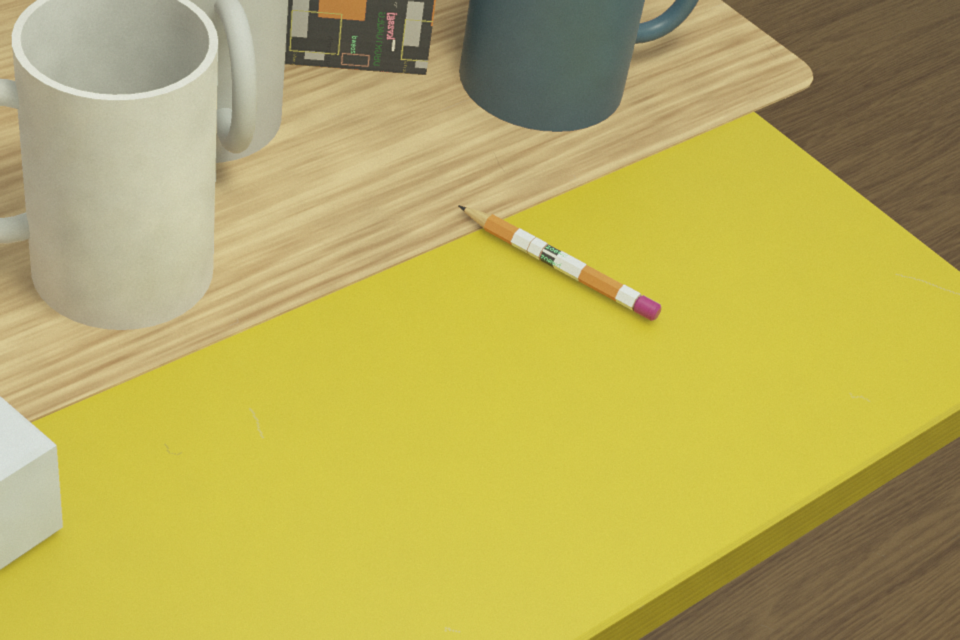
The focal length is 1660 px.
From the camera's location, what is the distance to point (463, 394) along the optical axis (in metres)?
0.65

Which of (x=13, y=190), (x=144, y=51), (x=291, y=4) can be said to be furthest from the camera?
(x=291, y=4)

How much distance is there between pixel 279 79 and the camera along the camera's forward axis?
724 mm

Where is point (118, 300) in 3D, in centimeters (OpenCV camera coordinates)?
(-13.9, -0.7, 63.6)

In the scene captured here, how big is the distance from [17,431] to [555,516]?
19.5 cm

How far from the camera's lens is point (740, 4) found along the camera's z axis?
2242 mm

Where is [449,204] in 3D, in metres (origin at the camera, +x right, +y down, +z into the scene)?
(-0.013, -0.051, 0.726)

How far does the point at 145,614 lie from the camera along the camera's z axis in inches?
21.94

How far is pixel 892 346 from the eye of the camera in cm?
69.9

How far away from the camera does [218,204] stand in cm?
70.6

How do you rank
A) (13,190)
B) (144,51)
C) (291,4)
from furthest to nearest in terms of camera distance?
(291,4) > (13,190) > (144,51)

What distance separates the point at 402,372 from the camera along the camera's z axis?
25.67 inches

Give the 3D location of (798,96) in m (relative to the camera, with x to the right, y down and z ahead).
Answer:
(0.405, -0.284, 2.106)

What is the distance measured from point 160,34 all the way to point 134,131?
65 millimetres

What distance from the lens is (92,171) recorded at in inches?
23.27

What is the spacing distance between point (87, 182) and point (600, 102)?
26.9 cm

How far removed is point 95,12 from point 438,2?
0.821 ft

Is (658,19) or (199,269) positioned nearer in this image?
(199,269)

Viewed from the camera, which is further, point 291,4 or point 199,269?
point 291,4

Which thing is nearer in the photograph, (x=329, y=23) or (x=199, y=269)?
(x=199, y=269)

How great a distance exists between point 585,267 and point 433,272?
0.209 ft

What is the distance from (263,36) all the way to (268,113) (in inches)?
1.74

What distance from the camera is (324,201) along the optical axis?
2.350 ft
